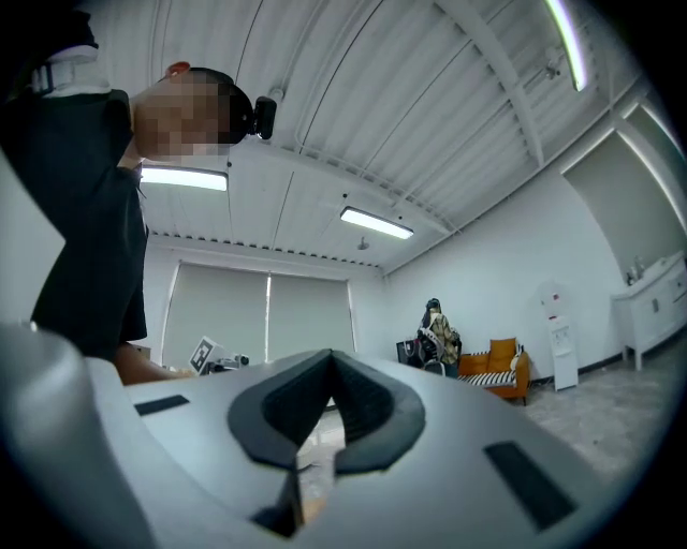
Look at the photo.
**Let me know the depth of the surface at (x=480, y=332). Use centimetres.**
It's roughly 203.8 centimetres from the lens.

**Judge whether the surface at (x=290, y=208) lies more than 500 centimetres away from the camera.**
nope

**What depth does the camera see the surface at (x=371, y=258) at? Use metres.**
It's about 3.714 metres away.

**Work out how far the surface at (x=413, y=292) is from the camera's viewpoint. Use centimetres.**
The depth is 337.9 centimetres.

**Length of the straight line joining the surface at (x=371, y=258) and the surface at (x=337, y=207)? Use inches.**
Around 70.8 inches, point to point.

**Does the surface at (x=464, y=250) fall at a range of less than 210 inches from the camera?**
yep

